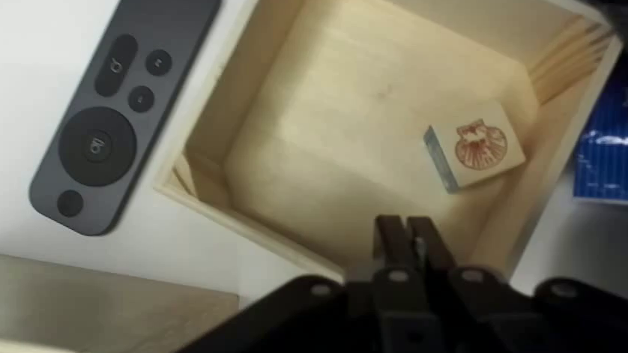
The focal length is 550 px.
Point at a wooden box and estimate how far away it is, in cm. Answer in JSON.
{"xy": [395, 34], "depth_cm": 26.2}
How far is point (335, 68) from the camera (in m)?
0.26
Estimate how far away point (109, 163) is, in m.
0.26
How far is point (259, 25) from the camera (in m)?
0.22
